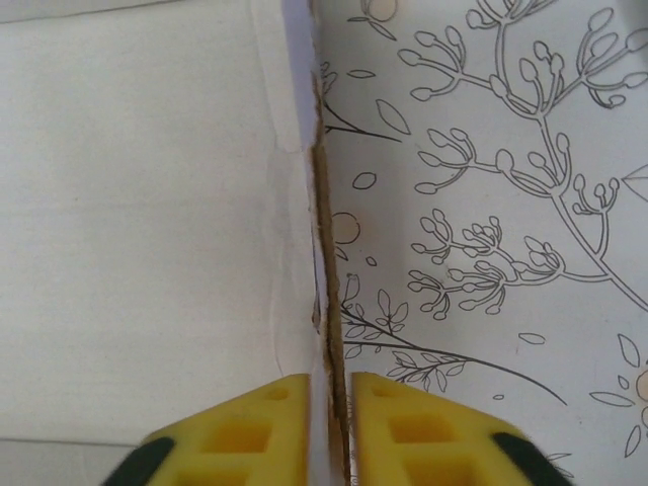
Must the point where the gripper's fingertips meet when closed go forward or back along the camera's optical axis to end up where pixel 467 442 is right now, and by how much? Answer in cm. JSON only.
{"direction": "back", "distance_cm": 3.2}

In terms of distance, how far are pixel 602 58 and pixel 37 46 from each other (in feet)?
0.47

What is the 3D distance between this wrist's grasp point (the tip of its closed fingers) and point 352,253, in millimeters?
36

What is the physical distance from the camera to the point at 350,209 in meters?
0.10

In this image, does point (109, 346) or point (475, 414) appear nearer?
point (475, 414)

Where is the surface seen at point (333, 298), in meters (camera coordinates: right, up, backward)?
(0.002, -0.016, -0.112)

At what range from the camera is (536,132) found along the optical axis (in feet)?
0.31

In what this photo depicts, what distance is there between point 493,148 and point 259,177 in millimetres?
60

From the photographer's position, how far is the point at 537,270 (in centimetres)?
10.2

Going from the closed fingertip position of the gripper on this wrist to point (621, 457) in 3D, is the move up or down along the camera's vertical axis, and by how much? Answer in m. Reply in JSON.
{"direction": "down", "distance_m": 0.024}

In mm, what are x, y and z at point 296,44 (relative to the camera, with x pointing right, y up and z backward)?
(-8, 50, -98)

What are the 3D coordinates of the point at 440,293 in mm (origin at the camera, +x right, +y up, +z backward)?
(31, -14, -107)

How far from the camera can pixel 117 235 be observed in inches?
4.60

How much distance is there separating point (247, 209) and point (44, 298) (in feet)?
0.25

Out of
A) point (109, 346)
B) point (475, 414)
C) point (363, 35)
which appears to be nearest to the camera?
point (475, 414)

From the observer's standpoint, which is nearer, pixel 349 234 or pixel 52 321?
pixel 349 234

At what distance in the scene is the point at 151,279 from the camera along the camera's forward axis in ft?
0.39

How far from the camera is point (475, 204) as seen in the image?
101 mm

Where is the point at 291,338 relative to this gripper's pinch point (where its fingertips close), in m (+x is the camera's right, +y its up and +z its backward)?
(-0.012, 0.007, -0.023)

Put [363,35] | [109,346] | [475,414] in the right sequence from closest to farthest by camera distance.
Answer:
1. [475,414]
2. [363,35]
3. [109,346]

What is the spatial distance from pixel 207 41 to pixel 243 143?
0.089 ft

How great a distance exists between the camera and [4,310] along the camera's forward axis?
0.13 meters

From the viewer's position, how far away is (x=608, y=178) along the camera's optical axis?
0.311 ft

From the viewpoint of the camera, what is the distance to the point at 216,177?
0.356ft

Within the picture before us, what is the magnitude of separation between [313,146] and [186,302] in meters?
0.06

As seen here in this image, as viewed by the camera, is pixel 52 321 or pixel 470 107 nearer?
pixel 470 107

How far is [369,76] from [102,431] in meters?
0.14
